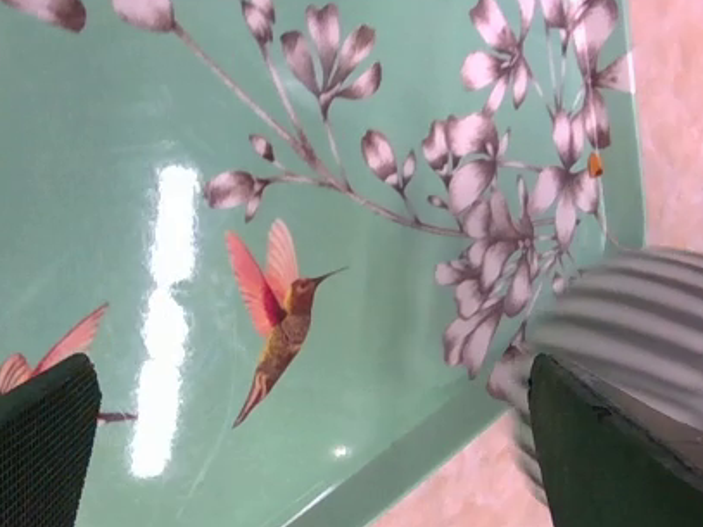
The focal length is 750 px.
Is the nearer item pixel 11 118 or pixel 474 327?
pixel 11 118

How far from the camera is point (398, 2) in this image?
10.83 inches

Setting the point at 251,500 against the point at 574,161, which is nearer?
the point at 251,500

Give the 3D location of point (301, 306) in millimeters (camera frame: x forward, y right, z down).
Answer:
(269, -18, 16)

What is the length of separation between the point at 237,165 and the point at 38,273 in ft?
0.235

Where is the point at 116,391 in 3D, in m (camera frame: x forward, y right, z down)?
(0.227, -0.073, 0.040)

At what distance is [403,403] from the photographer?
31.3cm

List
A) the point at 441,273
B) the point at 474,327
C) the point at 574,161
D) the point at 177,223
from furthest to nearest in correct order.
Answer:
the point at 574,161 → the point at 474,327 → the point at 441,273 → the point at 177,223

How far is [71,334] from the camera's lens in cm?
21.5

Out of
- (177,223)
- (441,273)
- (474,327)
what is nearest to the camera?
(177,223)

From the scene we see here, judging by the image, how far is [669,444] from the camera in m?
0.098

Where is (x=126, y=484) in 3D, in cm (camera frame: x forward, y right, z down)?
(23.5, -7.3, 7.1)

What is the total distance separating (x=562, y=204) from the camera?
0.361m

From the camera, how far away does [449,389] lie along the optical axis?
13.07 inches

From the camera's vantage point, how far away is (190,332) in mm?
241

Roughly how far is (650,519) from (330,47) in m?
0.200

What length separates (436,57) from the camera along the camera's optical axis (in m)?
0.292

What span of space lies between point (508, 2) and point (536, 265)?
0.119 m

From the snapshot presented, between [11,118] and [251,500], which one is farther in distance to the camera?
[251,500]

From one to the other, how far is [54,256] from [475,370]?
20.0cm

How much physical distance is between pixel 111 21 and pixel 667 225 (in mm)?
342

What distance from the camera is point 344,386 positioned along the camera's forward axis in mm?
290

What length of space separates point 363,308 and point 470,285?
0.061 metres
